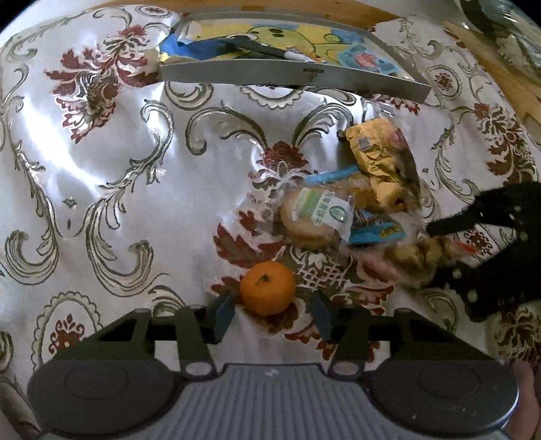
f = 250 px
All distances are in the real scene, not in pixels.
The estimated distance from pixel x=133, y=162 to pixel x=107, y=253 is 83 millimeters.
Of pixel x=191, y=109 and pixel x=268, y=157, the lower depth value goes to pixel x=191, y=109.
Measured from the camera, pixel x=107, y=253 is 160 millimeters away.
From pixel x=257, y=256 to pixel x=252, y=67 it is 197 millimeters.
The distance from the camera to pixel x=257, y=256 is 194 millimeters.
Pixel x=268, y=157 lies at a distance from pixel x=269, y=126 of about 29 millimeters.
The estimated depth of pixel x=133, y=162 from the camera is 191 millimeters.
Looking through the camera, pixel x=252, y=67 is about 223 millimeters away.
